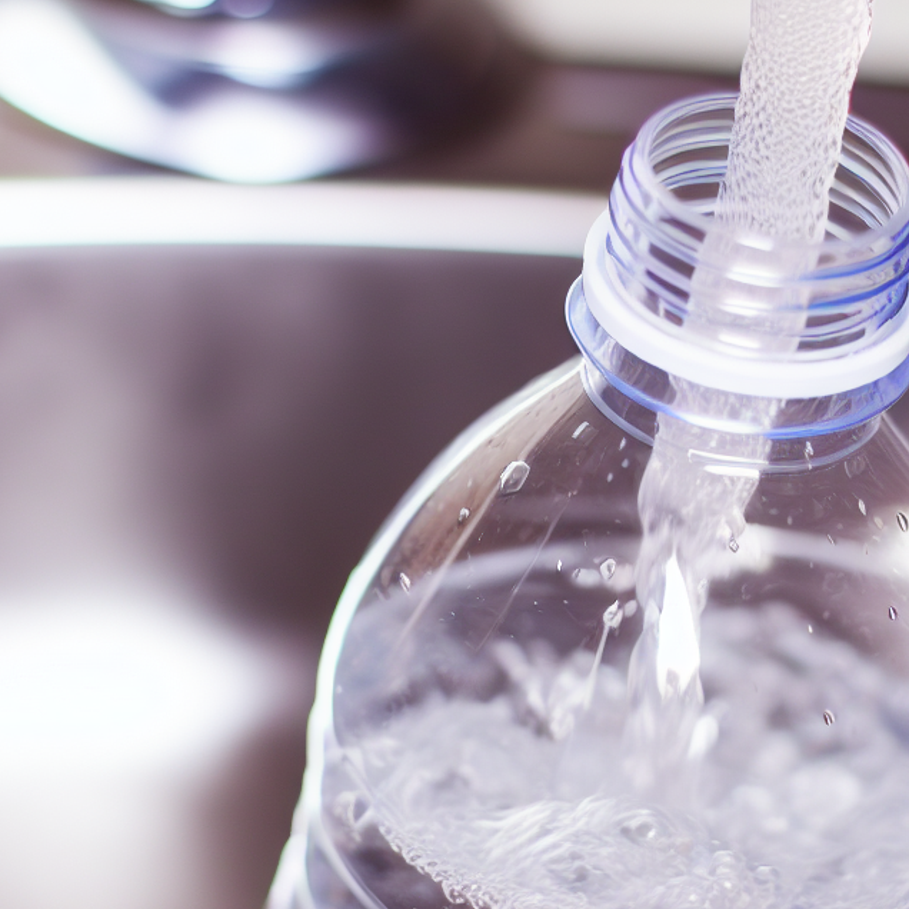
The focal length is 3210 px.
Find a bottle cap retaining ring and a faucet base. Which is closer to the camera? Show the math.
Bottle cap retaining ring: at (736, 360), depth ≈ 28.3 cm
Faucet base: at (226, 65), depth ≈ 40.1 cm
Comparison: 28.3 < 40.1
Closer: bottle cap retaining ring
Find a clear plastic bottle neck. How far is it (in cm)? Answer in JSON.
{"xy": [741, 303], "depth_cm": 28.4}
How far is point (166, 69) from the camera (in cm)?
40.2
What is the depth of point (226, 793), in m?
0.409
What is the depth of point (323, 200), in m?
0.405
